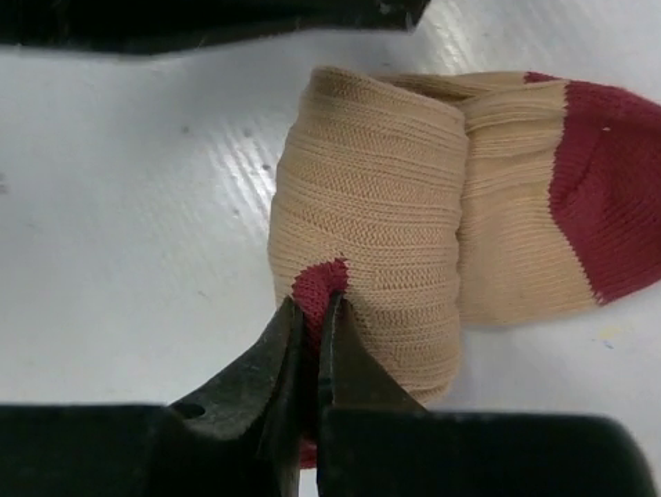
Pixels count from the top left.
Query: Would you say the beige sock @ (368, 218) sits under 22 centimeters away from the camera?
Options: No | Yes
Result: Yes
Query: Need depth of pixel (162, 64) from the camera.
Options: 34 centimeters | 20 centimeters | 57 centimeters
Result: 20 centimeters
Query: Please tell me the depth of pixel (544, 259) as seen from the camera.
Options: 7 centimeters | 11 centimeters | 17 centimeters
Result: 17 centimeters
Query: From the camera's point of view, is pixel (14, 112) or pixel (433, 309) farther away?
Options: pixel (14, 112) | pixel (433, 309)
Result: pixel (14, 112)
